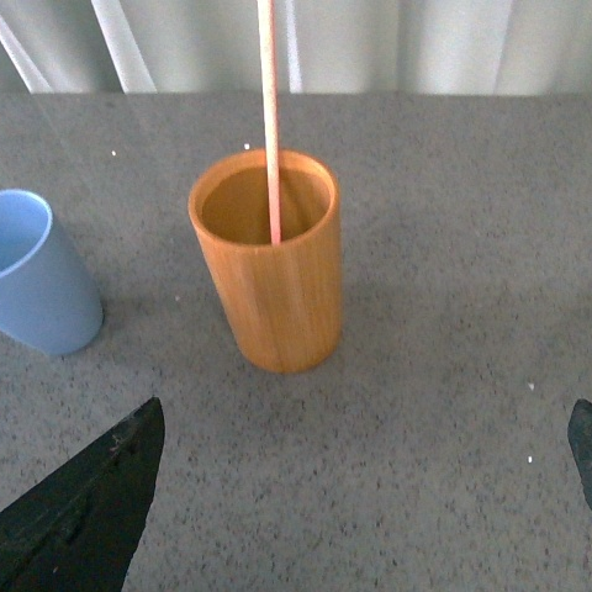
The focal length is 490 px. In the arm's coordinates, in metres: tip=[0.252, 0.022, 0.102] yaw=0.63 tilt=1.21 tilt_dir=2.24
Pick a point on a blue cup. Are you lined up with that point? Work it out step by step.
Blue cup: at (0, 253)
Where the gripper would land if lowered straight down: (362, 590)
Error right in the image: about -0.237 m
Error up in the image: about 0.188 m
Image right, in the arm's axes = (cos(yaw), sin(yaw)) = (cos(0.63), sin(0.63)) = (0.808, 0.589)
Image up, in the arm's axes = (-sin(yaw), cos(yaw)) = (-0.589, 0.808)
Move = error right * image right + error up * image up = -0.237 * (0.808, 0.589) + 0.188 * (-0.589, 0.808) = (-0.302, 0.012) m
New position = tip + move = (0.252, 0.022) + (-0.302, 0.012) = (-0.050, 0.034) m
Length of the move = sqrt((-0.302)^2 + 0.012^2) = 0.302 m
Lined up (within 0.02 m)? 0.302 >= 0.02, so no
